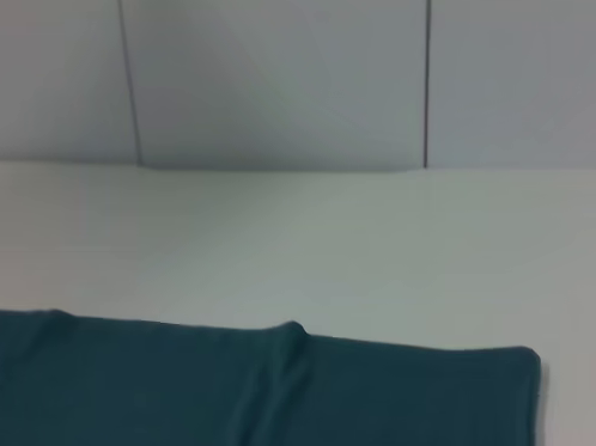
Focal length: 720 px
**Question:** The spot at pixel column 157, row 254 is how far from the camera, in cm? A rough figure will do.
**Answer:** 69 centimetres.

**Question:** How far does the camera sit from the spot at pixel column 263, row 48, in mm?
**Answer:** 893 millimetres.

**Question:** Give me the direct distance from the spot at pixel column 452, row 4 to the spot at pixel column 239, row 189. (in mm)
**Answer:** 325 millimetres.

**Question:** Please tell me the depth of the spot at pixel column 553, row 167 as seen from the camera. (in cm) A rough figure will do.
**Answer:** 88 centimetres.

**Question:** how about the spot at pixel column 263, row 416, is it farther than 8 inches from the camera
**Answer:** Yes.

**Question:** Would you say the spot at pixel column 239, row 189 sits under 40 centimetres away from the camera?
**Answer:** No.

